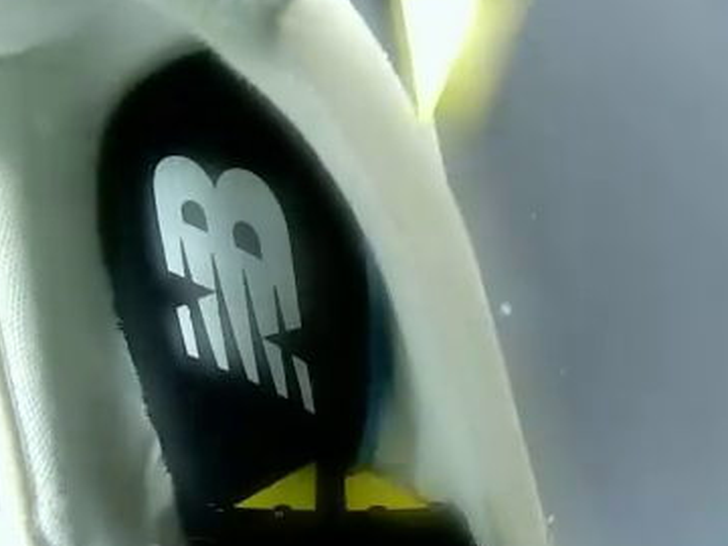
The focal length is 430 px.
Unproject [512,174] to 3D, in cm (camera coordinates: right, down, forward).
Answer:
(4.4, -2.9, 11.8)

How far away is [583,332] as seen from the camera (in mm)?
122

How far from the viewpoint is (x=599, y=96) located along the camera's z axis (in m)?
0.114

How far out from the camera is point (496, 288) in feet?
0.399

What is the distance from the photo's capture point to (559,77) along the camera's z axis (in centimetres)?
11.4

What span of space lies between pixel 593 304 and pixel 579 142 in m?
0.050

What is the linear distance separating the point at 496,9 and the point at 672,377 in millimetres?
139

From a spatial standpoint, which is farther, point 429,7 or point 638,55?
point 638,55

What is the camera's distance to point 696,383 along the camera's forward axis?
122 mm

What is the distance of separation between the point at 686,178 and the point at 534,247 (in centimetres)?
6.8

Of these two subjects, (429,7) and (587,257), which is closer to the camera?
(429,7)

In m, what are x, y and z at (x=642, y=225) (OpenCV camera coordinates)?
(0.091, -0.017, 0.118)

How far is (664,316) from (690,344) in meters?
0.019

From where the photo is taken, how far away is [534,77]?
0.115 meters

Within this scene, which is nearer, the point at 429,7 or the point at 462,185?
the point at 429,7

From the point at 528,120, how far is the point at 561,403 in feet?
0.293

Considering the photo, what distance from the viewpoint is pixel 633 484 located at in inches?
5.00

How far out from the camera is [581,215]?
0.388ft

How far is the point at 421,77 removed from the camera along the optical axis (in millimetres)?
82

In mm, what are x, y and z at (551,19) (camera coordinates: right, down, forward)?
(62, -84, 112)

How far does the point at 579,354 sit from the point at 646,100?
0.294 feet
